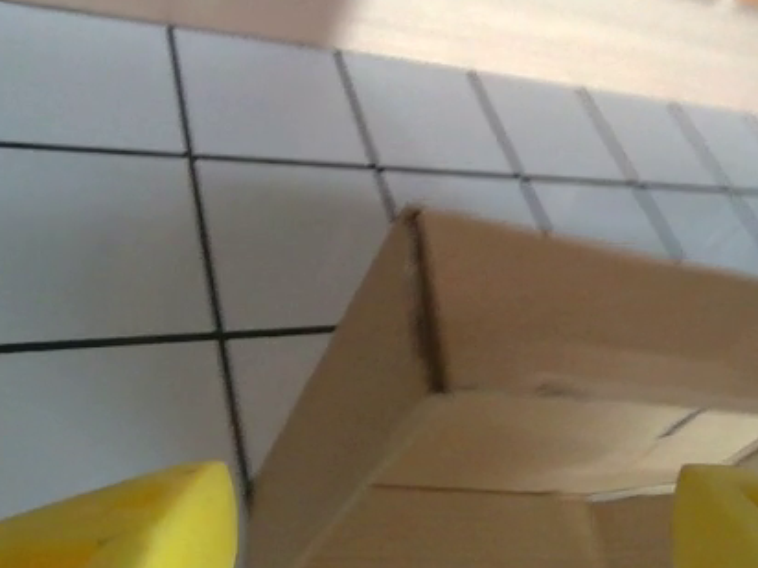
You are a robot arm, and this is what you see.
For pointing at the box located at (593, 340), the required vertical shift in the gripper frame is down.
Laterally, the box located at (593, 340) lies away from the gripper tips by 3.2 cm right.
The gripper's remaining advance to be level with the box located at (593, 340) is 6.7 cm.
